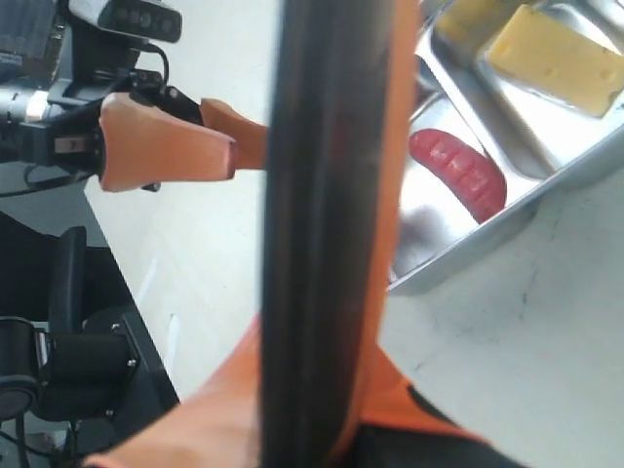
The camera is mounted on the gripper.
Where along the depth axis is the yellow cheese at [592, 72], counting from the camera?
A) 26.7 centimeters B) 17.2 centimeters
A
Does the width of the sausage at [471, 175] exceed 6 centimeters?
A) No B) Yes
A
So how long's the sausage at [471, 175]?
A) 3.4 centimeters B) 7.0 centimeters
B
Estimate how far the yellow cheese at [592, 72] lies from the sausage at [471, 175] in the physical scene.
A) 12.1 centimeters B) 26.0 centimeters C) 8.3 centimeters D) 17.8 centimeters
C
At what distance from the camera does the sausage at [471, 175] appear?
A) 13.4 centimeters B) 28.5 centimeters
B
